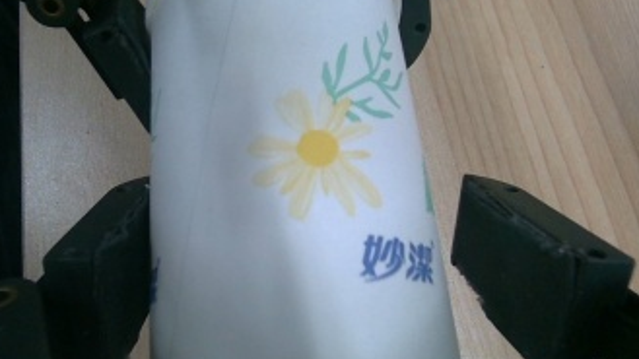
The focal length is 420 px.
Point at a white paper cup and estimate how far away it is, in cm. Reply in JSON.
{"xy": [303, 323], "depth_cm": 6.6}
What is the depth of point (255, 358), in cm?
6.6
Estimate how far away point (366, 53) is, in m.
0.067
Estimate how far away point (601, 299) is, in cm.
6.3
